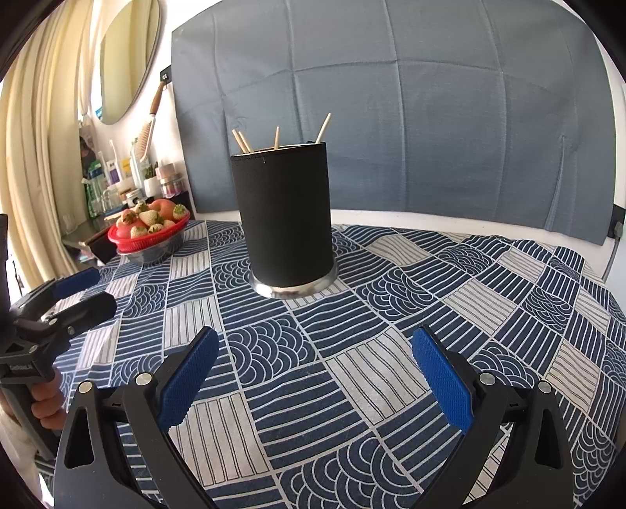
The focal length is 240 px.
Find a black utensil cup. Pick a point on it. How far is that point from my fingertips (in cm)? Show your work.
Where the fingertips would meet: pixel (314, 326), depth ~ 12.9 cm
Black utensil cup: pixel (281, 188), depth ~ 21.9 cm
Forward = object depth - fingertip depth = 21.9 - 12.9 = 9.0 cm
Right of the fingertips ~ -3.0 cm
Down from the fingertips ~ -10.5 cm
Total distance = sqrt(forward**2 + right**2 + down**2) = sqrt(9.0**2 + (-3.0)**2 + (-10.5)**2) = 14.2 cm
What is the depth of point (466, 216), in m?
0.405
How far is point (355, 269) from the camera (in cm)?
31.1
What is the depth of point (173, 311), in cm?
26.3
